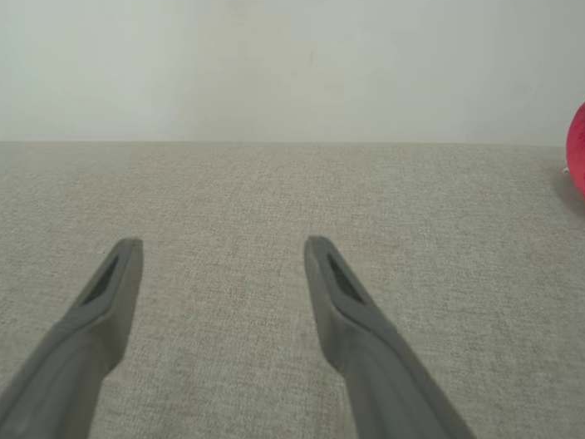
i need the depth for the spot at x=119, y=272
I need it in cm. From the viewpoint of this photo, the spot at x=119, y=272 is 8.9 centimeters away.
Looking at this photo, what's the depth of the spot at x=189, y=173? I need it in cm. The spot at x=189, y=173 is at a depth of 28.1 centimeters.
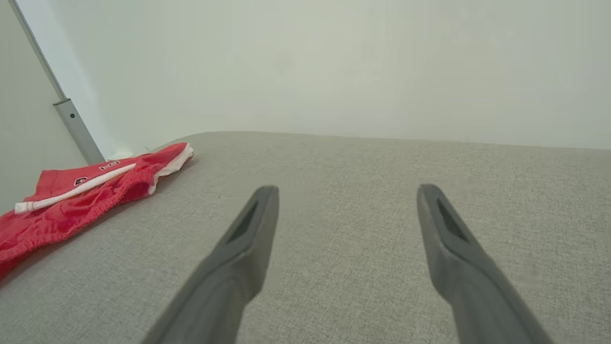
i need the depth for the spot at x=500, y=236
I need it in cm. From the viewpoint of this photo, the spot at x=500, y=236 is 22.8 centimeters away.
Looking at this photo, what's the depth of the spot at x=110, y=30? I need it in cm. The spot at x=110, y=30 is at a depth of 88.4 centimeters.
